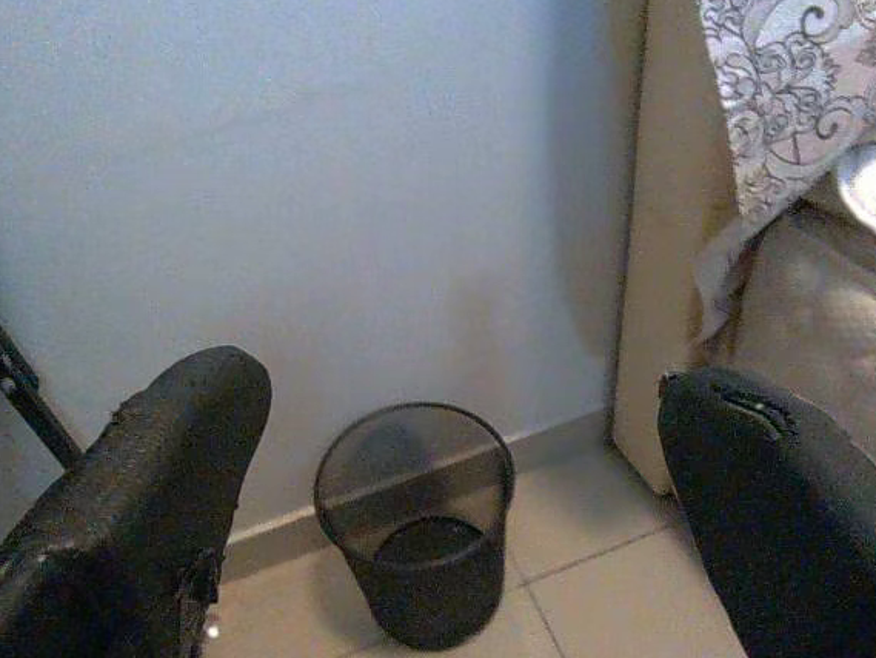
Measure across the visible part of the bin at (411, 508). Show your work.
True size: about 31.6 cm
Edges: (398, 642), (422, 403)
Apparent size = sqrt((422 - 398)^2 + (642 - 403)^2) = 240 px
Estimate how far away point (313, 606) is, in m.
0.885
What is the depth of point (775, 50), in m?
0.467
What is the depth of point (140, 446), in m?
0.068
